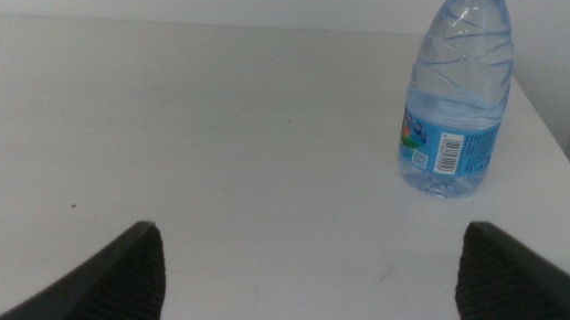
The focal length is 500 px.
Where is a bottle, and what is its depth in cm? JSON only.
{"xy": [458, 77], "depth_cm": 31.8}
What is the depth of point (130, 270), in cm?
9.5
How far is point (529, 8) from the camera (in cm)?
59.9
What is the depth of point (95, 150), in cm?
40.2
